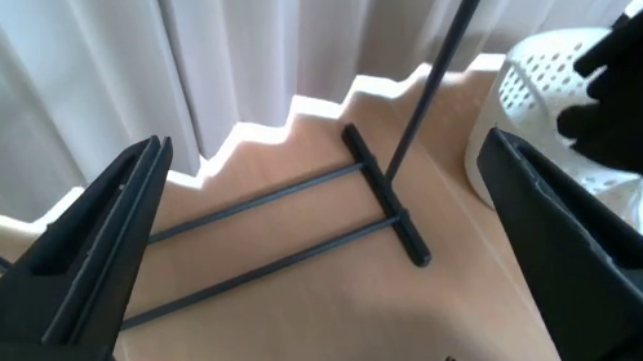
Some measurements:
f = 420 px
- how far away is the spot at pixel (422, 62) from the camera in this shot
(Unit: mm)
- Roughly 1164 mm from the viewpoint.
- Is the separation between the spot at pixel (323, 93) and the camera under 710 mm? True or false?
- False.
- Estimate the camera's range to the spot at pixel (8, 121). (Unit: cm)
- Estimated at 71.3 cm.
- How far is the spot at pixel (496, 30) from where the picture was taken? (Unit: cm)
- 118.4 cm.
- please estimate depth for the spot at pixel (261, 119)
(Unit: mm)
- Its depth is about 1059 mm.
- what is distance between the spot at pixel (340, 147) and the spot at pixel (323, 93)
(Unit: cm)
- Roughly 15.2 cm in a straight line.
